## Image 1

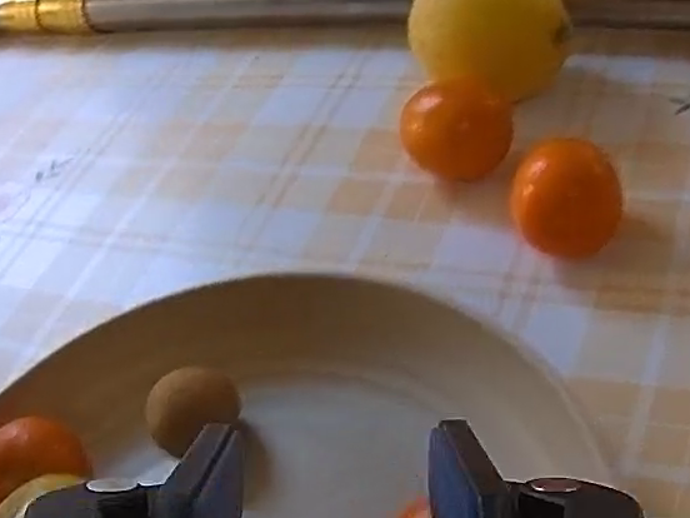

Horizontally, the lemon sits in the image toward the right.
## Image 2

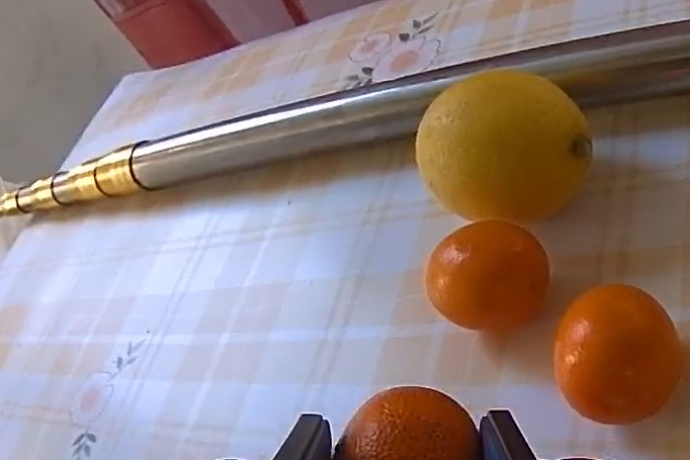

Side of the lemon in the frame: right.
